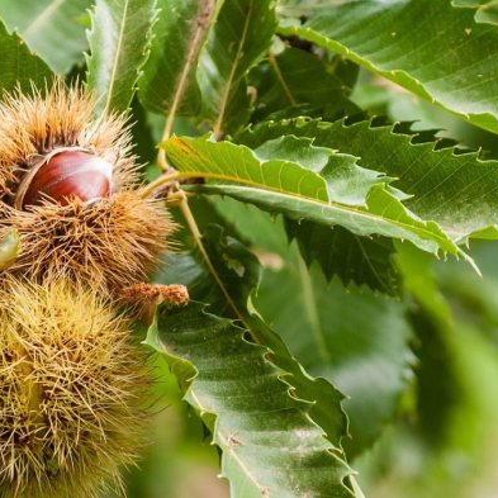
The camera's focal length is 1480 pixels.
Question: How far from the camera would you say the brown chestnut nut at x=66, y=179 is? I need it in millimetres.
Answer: Estimated at 398 millimetres.

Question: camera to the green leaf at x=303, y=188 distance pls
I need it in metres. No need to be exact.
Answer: The green leaf at x=303, y=188 sits about 0.38 metres away.

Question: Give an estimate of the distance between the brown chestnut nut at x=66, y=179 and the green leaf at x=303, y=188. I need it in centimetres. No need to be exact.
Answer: Approximately 6 centimetres.

